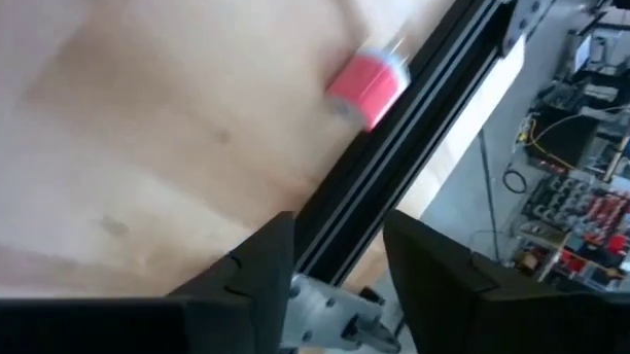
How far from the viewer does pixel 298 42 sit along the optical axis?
16.3 centimetres

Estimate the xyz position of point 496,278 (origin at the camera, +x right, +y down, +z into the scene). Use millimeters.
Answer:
(34, 19, 63)

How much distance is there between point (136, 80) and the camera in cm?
12.2

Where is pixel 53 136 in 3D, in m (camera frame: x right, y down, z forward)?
(-0.089, -0.014, 0.112)

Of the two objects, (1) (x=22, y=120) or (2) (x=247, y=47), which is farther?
(2) (x=247, y=47)

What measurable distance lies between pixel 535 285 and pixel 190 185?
139 millimetres

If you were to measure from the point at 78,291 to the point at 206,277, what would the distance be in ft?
0.379

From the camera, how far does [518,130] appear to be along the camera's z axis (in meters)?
3.519

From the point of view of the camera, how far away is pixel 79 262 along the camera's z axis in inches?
5.41

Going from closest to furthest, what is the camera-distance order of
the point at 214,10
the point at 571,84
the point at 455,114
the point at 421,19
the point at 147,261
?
the point at 214,10, the point at 147,261, the point at 421,19, the point at 455,114, the point at 571,84

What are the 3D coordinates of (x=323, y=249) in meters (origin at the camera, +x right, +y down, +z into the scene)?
(0.006, 0.047, 0.221)

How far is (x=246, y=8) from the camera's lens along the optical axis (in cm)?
13.8

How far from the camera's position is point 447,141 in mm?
340

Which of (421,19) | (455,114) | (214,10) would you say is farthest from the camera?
(455,114)

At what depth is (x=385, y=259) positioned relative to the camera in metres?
0.349

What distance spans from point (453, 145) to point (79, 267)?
1.094 feet

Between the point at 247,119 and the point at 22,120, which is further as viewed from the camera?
the point at 247,119

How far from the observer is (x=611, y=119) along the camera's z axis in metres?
3.602

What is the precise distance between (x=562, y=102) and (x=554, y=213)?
68.56 inches

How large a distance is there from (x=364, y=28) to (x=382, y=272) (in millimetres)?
254

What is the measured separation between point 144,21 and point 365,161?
0.469 feet

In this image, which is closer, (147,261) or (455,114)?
(147,261)

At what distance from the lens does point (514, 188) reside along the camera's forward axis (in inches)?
174.53
